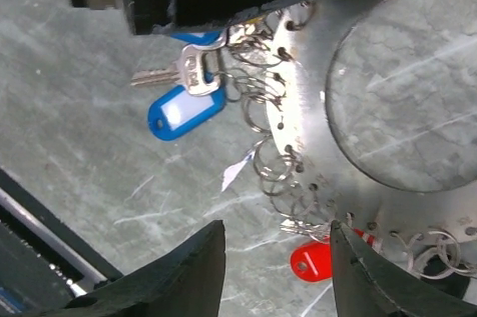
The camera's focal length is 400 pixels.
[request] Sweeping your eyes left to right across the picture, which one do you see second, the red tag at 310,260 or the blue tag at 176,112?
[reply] The red tag
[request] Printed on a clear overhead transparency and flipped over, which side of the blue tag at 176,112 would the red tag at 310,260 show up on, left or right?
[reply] Left
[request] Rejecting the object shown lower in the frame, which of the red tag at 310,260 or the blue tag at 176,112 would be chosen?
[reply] The blue tag
